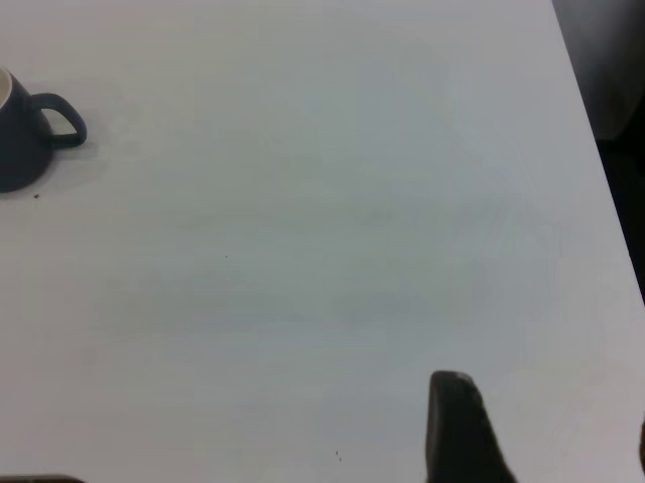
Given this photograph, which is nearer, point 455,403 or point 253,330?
point 455,403

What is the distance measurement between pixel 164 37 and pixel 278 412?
420 mm

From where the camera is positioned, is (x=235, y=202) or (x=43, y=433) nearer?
(x=43, y=433)

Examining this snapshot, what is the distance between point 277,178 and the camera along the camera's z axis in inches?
22.42

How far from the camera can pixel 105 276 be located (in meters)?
0.524

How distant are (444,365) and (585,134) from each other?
0.899 ft

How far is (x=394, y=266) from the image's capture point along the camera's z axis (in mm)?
524

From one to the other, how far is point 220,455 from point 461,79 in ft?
1.390

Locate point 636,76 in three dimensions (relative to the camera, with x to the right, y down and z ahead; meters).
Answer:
(0.531, -0.283, 1.029)

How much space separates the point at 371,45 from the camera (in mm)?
648

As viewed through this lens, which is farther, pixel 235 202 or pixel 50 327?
pixel 235 202

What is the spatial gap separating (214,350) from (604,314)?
12.42 inches

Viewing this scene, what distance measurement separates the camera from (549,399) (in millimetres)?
468

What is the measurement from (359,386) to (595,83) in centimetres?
83.1

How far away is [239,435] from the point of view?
45.9 centimetres

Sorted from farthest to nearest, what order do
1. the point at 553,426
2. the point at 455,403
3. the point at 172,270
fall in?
the point at 172,270 → the point at 553,426 → the point at 455,403

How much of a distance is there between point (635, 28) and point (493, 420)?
30.60 inches

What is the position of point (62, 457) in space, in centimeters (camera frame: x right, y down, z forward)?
(-18.6, 15.5, 45.4)

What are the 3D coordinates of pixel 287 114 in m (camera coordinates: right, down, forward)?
(-0.029, -0.131, 0.605)

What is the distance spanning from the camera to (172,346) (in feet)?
1.617

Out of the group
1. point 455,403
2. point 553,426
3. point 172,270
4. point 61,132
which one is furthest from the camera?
point 61,132

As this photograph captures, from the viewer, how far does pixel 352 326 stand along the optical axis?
0.498 meters

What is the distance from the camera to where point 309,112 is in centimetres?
60.6
